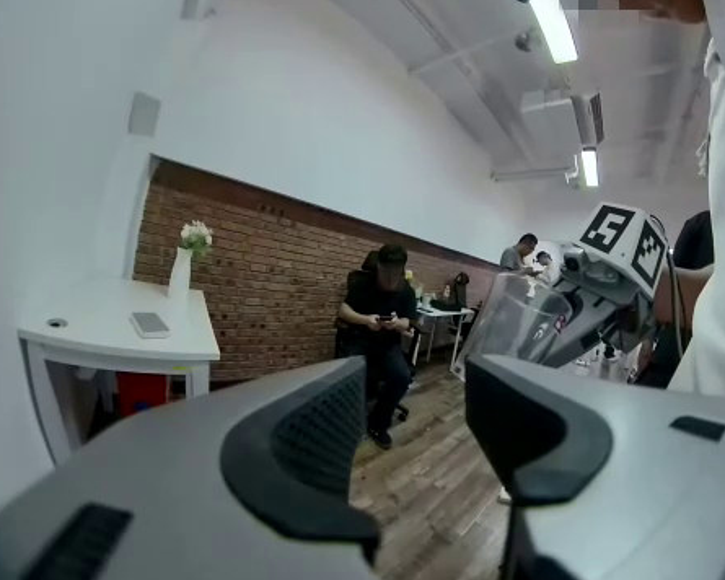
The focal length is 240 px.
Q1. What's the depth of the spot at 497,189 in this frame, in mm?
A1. Approximately 3070 mm.

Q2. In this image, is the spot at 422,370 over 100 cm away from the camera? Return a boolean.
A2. True

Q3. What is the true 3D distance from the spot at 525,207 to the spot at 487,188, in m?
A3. Approximately 1.379 m.

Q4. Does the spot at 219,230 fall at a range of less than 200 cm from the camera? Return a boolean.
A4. True

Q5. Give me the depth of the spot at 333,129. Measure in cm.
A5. Approximately 152.0 cm.

